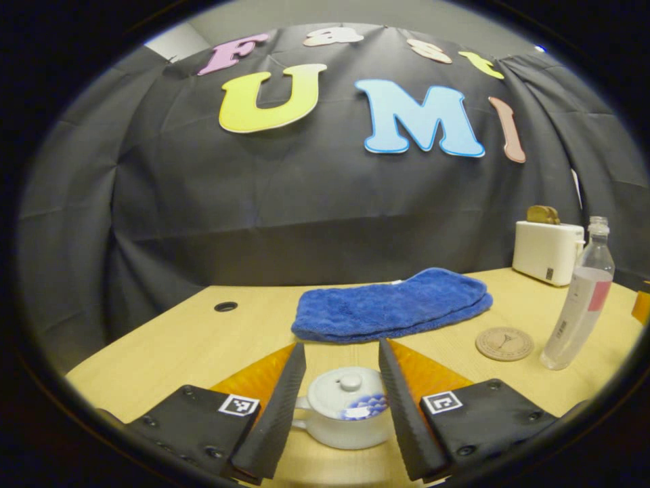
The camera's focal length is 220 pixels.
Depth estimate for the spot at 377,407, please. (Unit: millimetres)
91 mm
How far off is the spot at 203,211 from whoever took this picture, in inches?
21.0 in
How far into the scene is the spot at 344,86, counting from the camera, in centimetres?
49.8 cm
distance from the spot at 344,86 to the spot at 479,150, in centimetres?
46.6 cm
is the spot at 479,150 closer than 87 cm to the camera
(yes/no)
yes
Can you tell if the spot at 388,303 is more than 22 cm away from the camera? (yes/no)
yes
